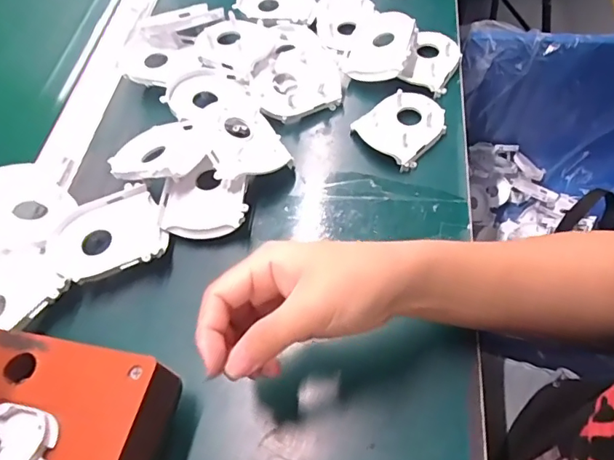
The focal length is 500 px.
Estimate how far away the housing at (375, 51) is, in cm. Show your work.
Opposite edges: (400, 11), (364, 82)
Actual size ≈ 7.9 cm
Apparent size = √((400 − 364)² + (82 − 11)²) = 80 px
Depth = focal length × actual size ÷ apparent size = 500 × 7.9 ÷ 80 = 49.4 cm
